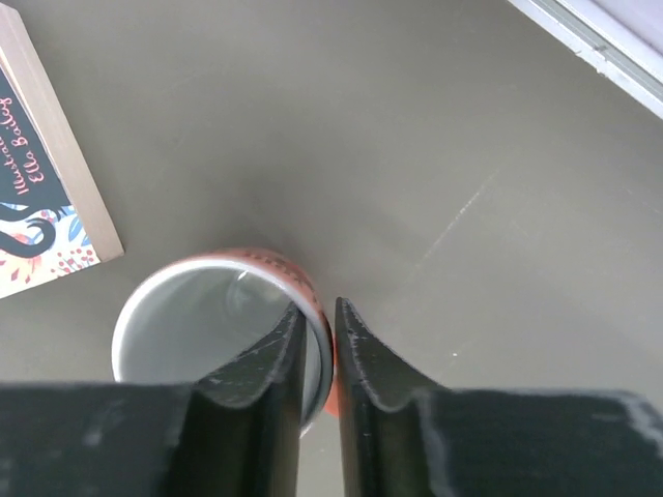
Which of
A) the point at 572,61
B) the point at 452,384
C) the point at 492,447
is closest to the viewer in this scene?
the point at 492,447

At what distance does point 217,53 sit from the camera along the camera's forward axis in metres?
0.191

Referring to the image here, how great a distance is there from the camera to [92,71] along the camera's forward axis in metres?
0.197

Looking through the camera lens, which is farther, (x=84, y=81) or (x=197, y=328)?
(x=84, y=81)

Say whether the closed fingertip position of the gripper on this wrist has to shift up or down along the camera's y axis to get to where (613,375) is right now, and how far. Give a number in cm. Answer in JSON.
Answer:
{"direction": "down", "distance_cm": 4.3}

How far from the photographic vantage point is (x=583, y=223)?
0.193 m

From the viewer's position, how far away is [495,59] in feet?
0.598

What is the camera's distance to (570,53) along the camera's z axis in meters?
0.179

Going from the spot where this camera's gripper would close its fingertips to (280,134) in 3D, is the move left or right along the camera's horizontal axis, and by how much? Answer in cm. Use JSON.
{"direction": "left", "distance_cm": 2.1}

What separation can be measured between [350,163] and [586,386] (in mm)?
168

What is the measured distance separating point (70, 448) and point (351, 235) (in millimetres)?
177

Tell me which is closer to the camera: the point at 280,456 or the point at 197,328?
the point at 280,456

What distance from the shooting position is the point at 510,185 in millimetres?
192

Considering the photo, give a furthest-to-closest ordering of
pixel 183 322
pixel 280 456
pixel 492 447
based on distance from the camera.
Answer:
pixel 183 322 > pixel 280 456 > pixel 492 447

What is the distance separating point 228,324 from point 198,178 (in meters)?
0.075

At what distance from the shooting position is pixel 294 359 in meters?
0.093

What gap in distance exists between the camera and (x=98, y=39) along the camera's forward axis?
19.4 centimetres

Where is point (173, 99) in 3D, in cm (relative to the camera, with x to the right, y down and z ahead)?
(-7.7, -7.4, 19.7)

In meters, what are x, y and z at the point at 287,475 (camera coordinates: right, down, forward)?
(-0.009, 0.045, 0.081)

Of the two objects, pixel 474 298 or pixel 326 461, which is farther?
pixel 326 461

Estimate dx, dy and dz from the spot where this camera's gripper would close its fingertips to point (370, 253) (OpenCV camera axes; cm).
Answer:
(2.3, -2.0, 5.5)

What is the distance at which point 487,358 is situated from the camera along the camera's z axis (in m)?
0.210

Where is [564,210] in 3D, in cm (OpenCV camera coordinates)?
(11.1, -2.0, 19.3)

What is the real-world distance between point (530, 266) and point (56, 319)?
0.256 m

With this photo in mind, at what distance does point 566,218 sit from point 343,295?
0.375 ft

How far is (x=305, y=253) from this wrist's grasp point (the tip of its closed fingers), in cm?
6.2

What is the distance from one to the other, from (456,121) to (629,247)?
0.104 meters
